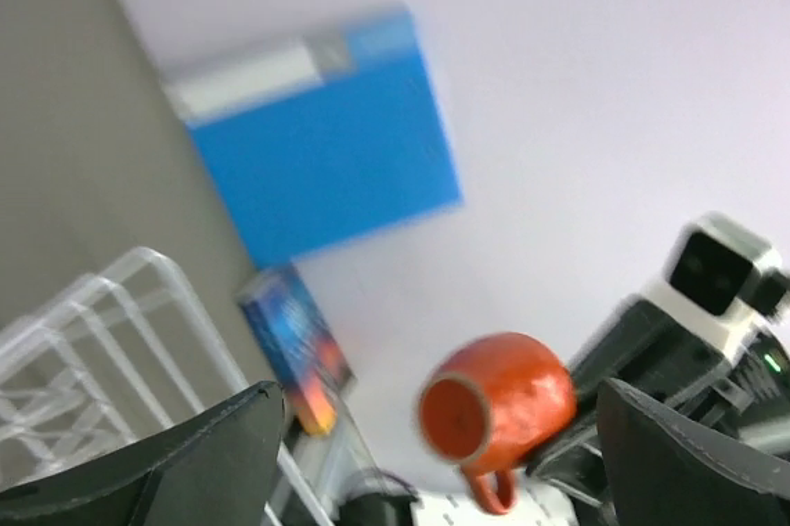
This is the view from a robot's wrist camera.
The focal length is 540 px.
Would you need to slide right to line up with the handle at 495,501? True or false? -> true
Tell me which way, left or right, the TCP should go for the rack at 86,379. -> left
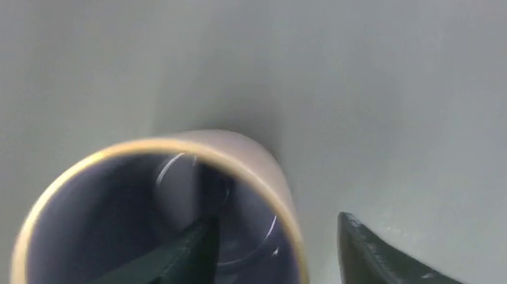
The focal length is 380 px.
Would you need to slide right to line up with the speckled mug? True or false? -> false
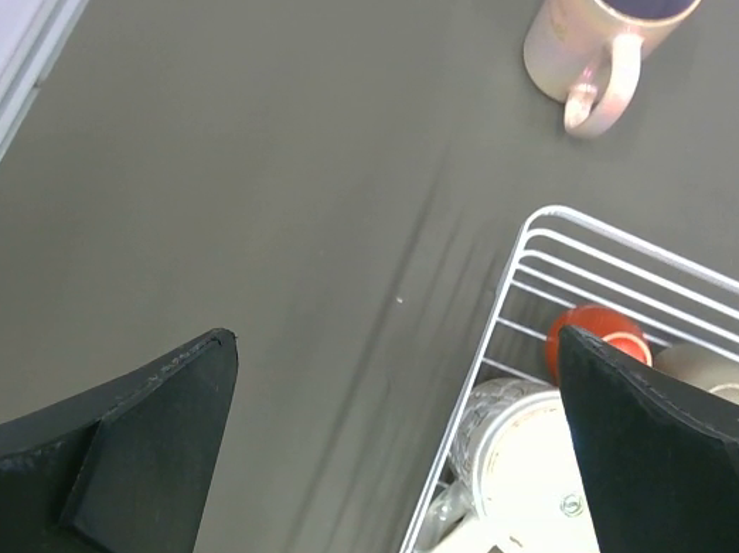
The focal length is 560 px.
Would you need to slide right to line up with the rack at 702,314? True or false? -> true
